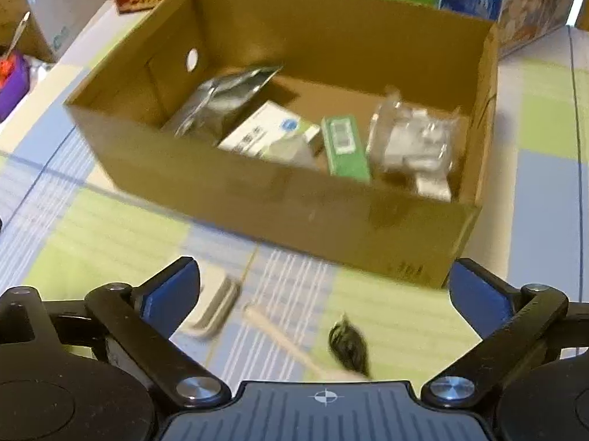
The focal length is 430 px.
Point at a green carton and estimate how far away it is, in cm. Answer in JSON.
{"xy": [347, 145], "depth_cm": 36.9}
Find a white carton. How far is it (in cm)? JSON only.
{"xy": [269, 130], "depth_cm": 42.0}
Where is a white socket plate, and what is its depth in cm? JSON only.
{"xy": [214, 306], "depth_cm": 32.0}
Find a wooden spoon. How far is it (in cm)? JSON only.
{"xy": [292, 344], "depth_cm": 31.8}
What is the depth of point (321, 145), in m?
0.421
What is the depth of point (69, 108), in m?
0.314
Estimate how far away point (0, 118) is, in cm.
85.7
